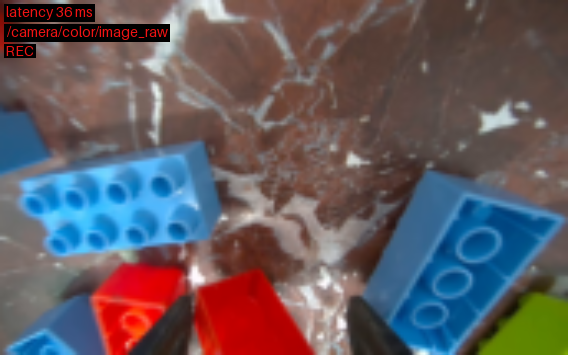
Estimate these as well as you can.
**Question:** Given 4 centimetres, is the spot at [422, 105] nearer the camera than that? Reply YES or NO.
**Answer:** NO.

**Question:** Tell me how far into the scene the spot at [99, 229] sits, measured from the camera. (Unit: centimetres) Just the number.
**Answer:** 7.5

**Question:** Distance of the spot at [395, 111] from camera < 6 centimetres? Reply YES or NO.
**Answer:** NO.

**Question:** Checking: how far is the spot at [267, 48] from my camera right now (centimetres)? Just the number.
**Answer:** 7.6

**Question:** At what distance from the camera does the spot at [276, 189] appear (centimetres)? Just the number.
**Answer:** 9.4

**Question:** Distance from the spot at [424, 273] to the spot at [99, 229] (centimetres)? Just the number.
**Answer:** 12.1

